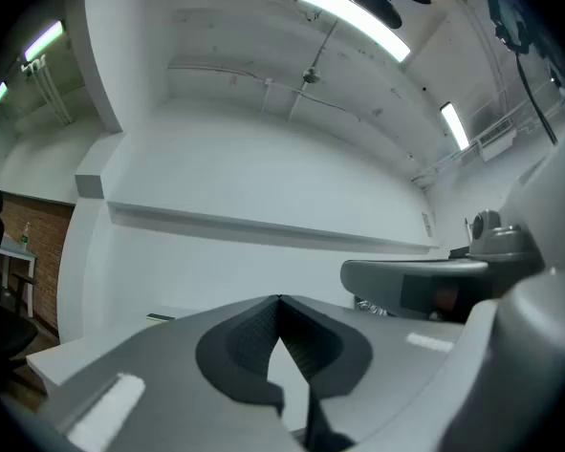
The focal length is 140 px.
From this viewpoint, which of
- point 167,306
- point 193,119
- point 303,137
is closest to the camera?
point 167,306

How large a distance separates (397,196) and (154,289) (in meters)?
3.337

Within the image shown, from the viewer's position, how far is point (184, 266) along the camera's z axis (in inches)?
37.97

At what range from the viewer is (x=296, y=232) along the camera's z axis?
1.340 metres

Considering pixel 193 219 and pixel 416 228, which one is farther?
pixel 416 228

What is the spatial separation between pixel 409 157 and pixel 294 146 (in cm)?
241.4

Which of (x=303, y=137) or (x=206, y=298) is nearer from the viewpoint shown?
(x=206, y=298)

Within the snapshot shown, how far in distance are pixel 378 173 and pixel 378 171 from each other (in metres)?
0.055

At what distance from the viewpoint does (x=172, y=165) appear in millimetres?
1061

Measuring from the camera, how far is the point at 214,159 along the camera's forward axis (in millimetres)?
1210

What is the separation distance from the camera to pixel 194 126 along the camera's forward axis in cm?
125.9

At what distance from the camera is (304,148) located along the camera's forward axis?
5.353 ft

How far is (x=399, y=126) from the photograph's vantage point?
5.388ft

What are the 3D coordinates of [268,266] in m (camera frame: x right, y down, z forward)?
(-0.119, 0.333, 1.161)

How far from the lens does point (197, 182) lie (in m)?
1.091

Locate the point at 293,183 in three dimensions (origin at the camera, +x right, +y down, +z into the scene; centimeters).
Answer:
(11.3, -41.7, 138.9)

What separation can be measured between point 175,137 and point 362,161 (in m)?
2.529

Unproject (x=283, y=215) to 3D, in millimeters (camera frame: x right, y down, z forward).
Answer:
(8, -91, 1234)

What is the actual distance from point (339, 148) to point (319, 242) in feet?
4.831

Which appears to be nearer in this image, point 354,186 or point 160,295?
point 160,295

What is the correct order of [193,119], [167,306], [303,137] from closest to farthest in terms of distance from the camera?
[167,306] < [193,119] < [303,137]

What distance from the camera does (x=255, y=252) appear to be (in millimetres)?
1166

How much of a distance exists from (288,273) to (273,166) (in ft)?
3.388
